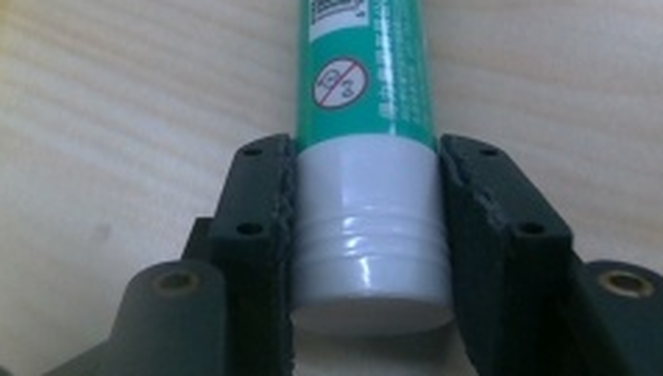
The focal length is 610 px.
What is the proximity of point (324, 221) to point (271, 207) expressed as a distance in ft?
0.03

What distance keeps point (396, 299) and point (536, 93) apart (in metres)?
0.07

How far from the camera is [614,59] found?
13.3 cm

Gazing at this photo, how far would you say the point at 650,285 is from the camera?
0.07 m

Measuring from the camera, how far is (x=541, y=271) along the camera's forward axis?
2.86 inches

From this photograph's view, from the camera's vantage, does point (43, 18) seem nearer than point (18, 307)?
No

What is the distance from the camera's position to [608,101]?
0.13 metres

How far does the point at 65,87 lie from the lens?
0.434 ft

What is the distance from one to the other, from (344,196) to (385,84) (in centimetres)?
1.9

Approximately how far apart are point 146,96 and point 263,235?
7.3cm

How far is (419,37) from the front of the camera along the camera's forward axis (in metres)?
0.10

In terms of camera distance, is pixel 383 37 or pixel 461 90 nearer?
pixel 383 37

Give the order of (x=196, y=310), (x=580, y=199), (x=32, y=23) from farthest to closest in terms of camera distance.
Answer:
(x=32, y=23) > (x=580, y=199) > (x=196, y=310)

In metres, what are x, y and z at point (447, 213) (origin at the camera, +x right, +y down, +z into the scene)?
(0.017, 0.004, 0.090)

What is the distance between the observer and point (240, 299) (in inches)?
2.88

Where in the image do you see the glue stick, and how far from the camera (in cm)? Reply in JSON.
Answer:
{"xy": [360, 59], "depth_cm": 9.3}

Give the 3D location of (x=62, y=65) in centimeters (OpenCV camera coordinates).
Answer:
(-6.2, -2.8, 13.5)

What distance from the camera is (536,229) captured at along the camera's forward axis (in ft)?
0.24
